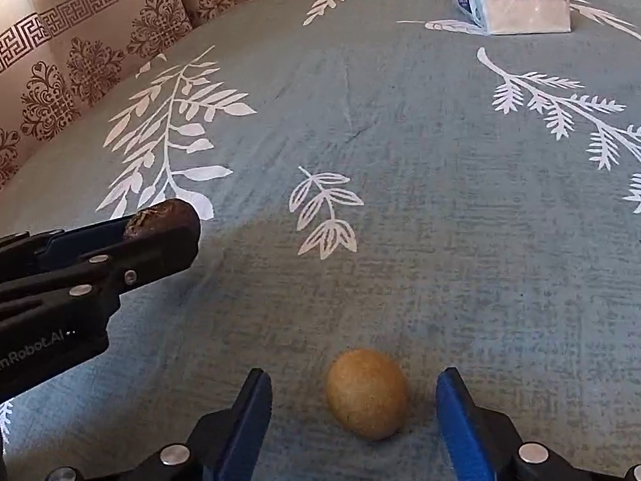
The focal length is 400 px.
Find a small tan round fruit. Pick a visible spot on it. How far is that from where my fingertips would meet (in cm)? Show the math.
Where the fingertips would meet: pixel (352, 390), depth ≈ 12.9 cm
Small tan round fruit: pixel (366, 393), depth ≈ 11.1 cm
Forward = object depth - fingertip depth = 11.1 - 12.9 = -1.8 cm
Right of the fingertips ≈ 0.4 cm
Down from the fingertips ≈ -0.4 cm
Straight-line distance = sqrt(forward^2 + right^2 + down^2) = sqrt((-1.8)^2 + 0.4^2 + (-0.4)^2) = 1.9 cm
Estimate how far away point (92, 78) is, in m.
0.49
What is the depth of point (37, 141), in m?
0.41
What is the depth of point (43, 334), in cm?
7.9
